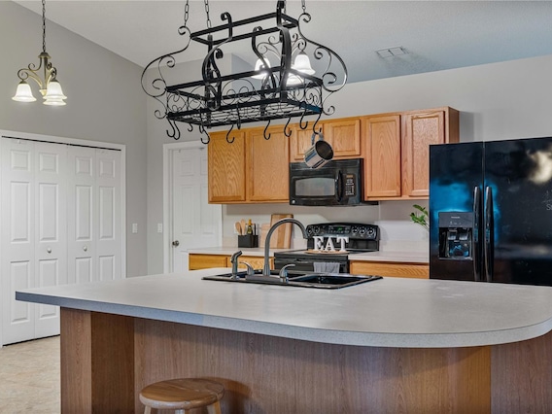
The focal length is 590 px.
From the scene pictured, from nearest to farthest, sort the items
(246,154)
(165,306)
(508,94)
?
(165,306)
(508,94)
(246,154)

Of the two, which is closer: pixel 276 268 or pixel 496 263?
pixel 496 263

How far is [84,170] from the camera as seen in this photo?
606cm

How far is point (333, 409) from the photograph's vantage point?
7.62ft

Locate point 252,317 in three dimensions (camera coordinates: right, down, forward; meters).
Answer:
(-0.08, 0.38, 2.00)

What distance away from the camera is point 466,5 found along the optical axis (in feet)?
14.3

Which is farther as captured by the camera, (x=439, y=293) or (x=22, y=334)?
(x=22, y=334)

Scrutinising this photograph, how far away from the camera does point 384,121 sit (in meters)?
4.83

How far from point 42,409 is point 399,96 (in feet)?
12.2

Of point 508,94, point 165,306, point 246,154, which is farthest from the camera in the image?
point 246,154

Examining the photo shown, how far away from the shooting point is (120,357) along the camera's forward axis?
109 inches

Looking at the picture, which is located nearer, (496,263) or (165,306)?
(165,306)

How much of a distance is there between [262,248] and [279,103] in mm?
3253

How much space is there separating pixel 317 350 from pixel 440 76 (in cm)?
335

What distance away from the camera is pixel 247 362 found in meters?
2.52

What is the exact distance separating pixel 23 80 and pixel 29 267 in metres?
2.02

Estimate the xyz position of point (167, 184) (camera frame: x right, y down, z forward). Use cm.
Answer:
(-122, -26, 657)

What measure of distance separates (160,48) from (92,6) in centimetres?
91

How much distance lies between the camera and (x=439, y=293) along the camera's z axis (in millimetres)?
2562

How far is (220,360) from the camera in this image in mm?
2595

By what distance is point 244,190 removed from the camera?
5.60m

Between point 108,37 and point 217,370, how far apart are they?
4.41 metres

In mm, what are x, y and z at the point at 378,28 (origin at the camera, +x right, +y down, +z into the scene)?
(860, -1496, 4919)
